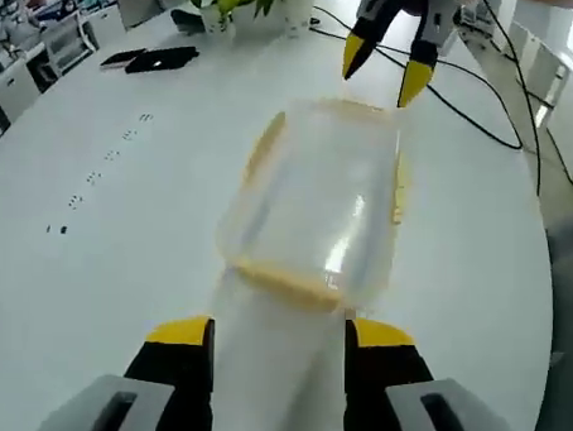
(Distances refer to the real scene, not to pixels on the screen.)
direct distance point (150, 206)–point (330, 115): 24.9cm.
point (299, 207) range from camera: 25.5cm.
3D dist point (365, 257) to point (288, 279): 7.0cm.
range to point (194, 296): 20.9cm.
